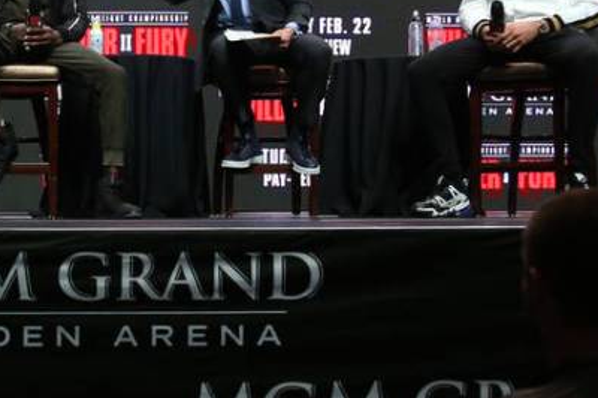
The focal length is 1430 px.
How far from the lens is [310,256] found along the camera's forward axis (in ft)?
12.4

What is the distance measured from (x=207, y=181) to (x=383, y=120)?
2.49 ft

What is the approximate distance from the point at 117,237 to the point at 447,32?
13.1ft

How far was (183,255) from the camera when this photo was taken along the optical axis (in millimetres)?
3729

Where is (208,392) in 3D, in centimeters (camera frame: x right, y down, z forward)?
(-24, 50, 374)

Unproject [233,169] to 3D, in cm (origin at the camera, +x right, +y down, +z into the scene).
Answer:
(-25, -11, 546)

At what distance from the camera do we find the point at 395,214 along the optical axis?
18.3ft

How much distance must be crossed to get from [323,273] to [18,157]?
143 inches

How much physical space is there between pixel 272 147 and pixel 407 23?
0.95 metres

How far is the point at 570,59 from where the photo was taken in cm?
509

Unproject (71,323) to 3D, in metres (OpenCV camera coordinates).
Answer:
(-0.60, 0.33, 3.73)

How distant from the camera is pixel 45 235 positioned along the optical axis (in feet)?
12.1

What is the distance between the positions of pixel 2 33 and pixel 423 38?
2.04 m

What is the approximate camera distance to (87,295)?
12.2 ft

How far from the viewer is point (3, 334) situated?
3707 millimetres

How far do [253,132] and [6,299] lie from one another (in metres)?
1.94

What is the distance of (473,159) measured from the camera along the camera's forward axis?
16.4 feet

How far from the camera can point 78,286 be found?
3.72 meters
